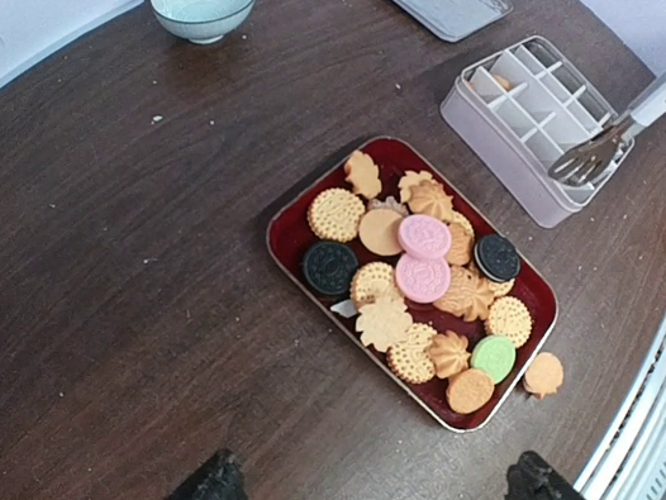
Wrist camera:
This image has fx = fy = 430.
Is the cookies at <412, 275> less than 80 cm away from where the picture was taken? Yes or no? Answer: Yes
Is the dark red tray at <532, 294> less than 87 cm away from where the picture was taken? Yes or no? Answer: Yes
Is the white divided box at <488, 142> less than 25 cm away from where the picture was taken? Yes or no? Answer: No
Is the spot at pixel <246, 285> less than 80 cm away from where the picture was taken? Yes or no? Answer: Yes
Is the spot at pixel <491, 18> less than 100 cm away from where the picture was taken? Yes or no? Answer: Yes
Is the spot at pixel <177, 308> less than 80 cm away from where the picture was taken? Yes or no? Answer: Yes
